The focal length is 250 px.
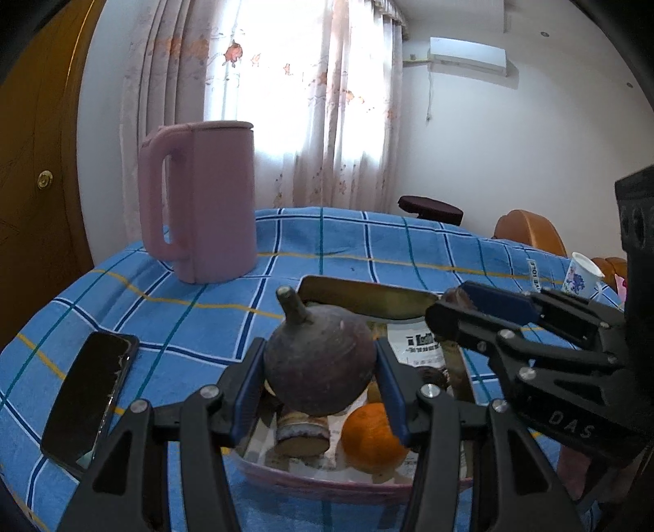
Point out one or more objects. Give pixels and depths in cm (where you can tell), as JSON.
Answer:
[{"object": "stem", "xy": [294, 307], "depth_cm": 9.3}, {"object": "white patterned cup", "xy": [580, 274]}, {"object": "pink kettle", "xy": [200, 201], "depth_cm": 26.9}, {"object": "tray", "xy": [360, 293], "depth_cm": 26.5}, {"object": "black phone", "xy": [88, 393]}, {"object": "blue checked tablecloth", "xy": [348, 245], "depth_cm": 41.4}]

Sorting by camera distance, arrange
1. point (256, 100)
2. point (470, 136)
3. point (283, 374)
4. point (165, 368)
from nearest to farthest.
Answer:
point (283, 374) < point (165, 368) < point (256, 100) < point (470, 136)

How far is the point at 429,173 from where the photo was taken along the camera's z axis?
2236mm

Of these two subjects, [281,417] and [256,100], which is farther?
[256,100]

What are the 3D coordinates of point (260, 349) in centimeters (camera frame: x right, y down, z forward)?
(-2.6, 3.1, 10.6)

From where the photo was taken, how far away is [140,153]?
7.33 inches

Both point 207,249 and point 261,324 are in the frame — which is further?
point 207,249

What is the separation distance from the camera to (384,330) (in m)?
0.260

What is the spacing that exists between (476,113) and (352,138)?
57.19 inches

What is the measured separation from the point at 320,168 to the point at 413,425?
1430mm

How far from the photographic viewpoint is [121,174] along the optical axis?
1.885 feet

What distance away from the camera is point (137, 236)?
678 millimetres

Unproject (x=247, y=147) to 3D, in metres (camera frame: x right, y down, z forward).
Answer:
(-0.094, -0.172, 0.283)

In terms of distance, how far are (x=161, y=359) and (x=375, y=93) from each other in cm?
226.2

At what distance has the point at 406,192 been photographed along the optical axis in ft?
7.929

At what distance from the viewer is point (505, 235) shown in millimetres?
1518

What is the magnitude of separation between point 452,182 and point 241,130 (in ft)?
8.252

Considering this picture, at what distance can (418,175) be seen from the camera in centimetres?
229.7
